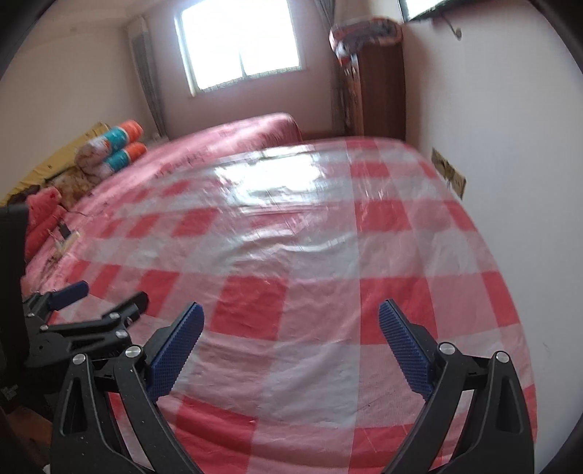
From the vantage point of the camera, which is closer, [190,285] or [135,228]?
[190,285]

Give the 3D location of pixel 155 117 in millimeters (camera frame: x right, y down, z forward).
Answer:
(-1828, -1641, 2230)

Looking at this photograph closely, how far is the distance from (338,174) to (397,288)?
19.0 cm

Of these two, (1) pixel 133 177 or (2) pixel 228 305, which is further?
(1) pixel 133 177

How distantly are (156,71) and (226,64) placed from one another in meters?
0.989

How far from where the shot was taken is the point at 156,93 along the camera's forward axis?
6.738 feet

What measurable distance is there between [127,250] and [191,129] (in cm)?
285.6

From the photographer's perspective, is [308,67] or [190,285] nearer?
[190,285]

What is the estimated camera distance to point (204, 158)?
81.5 cm

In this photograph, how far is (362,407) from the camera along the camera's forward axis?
0.096 meters

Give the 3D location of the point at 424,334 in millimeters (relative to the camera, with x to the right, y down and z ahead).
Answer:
(55, 39, 77)

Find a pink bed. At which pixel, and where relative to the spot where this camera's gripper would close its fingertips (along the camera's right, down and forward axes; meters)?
(233, 146), offset (-0.256, -0.435, 0.735)

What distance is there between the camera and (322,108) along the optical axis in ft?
7.151

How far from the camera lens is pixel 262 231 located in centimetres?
22.8

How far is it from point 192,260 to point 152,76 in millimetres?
3204

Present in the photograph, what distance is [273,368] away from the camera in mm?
124

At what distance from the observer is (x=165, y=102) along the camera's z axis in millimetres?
2201

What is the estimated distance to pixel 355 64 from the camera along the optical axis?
1097mm
